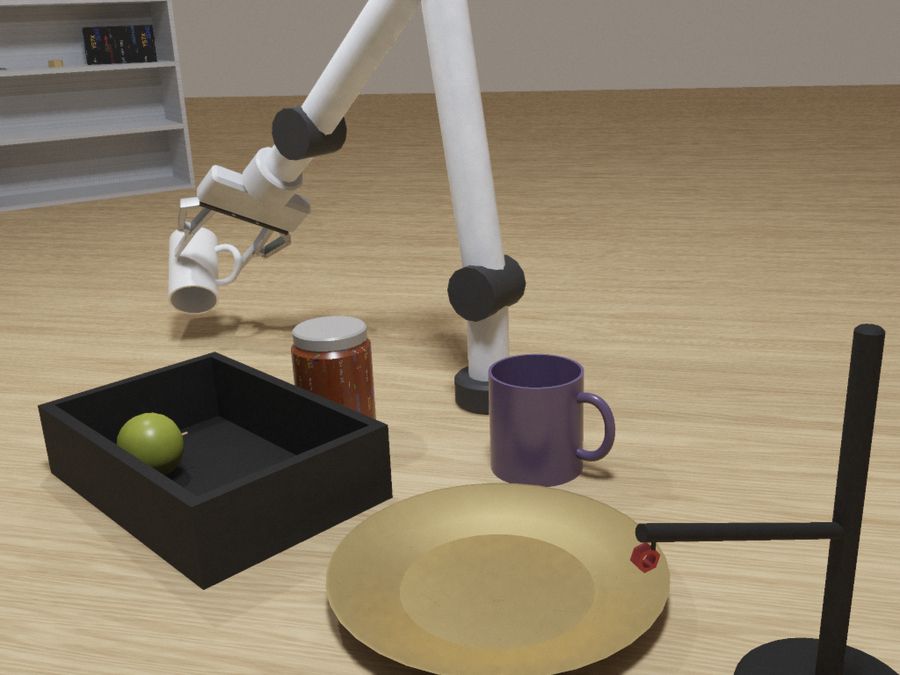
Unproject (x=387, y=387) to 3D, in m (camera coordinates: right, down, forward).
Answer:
(-0.076, 0.060, 1.126)

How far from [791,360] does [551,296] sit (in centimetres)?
41.1

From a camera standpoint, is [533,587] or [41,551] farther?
[41,551]

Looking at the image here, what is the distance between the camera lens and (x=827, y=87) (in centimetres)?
469.5

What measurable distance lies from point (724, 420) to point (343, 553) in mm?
470

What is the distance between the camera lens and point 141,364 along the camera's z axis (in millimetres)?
1234

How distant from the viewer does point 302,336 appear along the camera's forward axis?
0.93 metres

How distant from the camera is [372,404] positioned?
0.97m

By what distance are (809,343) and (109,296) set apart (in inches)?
43.24

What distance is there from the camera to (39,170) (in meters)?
2.49

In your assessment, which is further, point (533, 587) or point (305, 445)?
point (305, 445)

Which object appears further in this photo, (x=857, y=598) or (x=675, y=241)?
(x=675, y=241)

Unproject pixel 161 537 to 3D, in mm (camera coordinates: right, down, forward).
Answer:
(-241, 167, 773)

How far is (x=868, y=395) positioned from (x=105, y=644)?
0.55 meters

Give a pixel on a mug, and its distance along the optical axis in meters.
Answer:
[198, 272], 1.260 meters

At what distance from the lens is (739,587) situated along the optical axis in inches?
28.11

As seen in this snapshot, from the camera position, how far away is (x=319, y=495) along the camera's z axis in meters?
0.80

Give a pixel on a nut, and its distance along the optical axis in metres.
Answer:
[649, 560], 0.485 metres

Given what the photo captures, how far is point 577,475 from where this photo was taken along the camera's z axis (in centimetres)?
89.2
